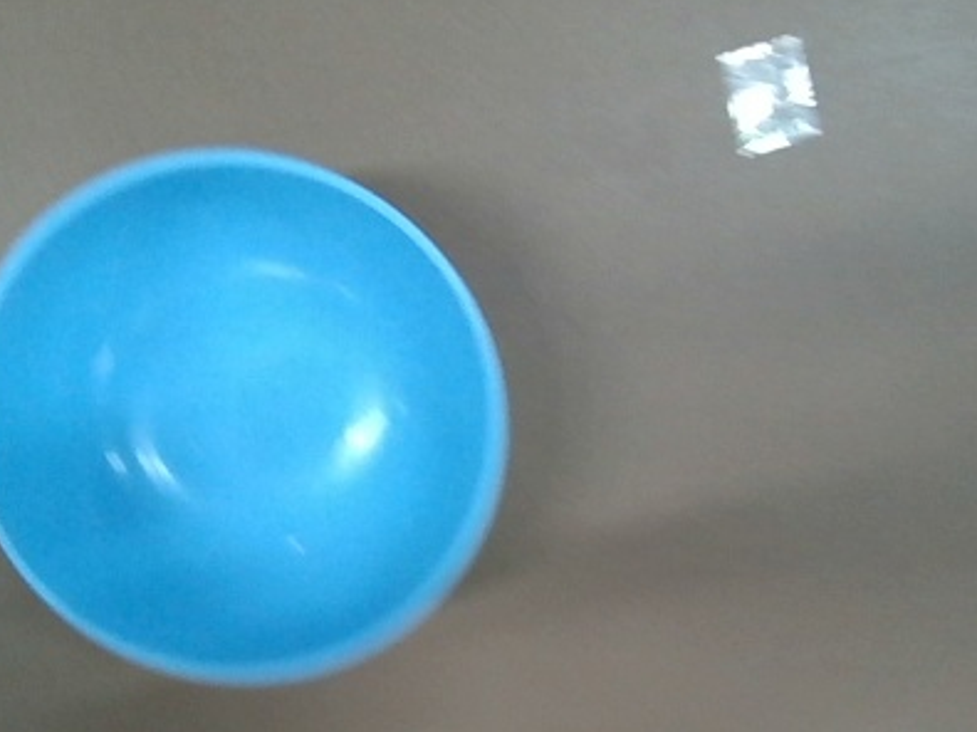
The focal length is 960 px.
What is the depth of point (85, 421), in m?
0.266
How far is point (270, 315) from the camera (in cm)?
27.6
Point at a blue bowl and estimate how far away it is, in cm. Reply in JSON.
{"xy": [236, 404], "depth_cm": 28.4}
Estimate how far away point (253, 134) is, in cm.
28.0
